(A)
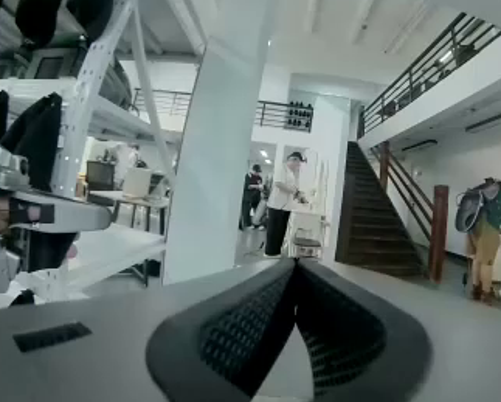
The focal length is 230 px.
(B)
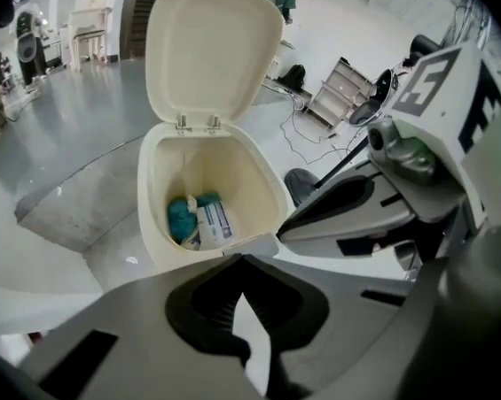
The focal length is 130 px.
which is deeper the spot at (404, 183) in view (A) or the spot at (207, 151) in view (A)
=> The farther one is the spot at (404, 183) in view (A).
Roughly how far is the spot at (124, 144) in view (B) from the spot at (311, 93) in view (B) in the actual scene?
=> I get 3.17 m.
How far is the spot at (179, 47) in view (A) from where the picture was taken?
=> Estimated at 0.90 m.
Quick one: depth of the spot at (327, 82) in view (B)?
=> Roughly 1.78 m.
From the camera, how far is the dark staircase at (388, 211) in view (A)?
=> Depth: 3.64 m.
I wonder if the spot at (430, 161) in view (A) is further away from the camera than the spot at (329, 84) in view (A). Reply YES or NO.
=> NO
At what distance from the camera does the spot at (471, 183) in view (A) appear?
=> I'd say 2.92 m.
